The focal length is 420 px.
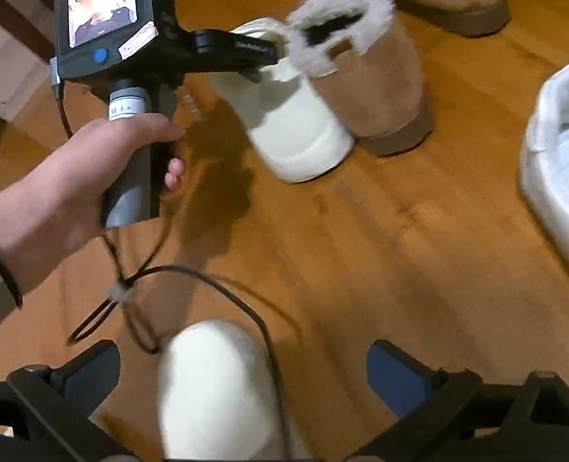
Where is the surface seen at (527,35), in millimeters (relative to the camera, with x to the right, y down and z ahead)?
(212, -169, 288)

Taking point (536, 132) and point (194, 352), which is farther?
point (194, 352)

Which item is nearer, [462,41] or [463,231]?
[463,231]

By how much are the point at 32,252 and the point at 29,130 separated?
98.5 centimetres

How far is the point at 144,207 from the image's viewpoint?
0.25 m

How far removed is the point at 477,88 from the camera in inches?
11.56

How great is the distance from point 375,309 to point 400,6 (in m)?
0.30

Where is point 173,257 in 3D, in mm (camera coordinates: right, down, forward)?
(-106, 25, 390)

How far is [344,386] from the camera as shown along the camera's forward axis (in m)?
0.25

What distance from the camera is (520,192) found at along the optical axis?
24.1cm

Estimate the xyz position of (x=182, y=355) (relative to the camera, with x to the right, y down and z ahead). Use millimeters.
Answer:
(-74, 90, 287)

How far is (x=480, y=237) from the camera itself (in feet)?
0.80

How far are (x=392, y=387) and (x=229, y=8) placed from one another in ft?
2.15

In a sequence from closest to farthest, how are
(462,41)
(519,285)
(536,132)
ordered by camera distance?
(536,132), (519,285), (462,41)

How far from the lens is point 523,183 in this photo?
0.21 meters

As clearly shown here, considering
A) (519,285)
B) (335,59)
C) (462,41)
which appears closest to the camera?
(519,285)

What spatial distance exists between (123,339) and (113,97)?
0.775 feet

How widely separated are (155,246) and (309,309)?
0.646ft

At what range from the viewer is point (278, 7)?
1.715 feet

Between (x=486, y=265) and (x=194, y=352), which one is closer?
(x=486, y=265)

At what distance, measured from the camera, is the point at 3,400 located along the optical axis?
0.225 ft

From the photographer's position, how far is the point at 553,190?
0.17 meters

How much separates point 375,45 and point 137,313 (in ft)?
1.03
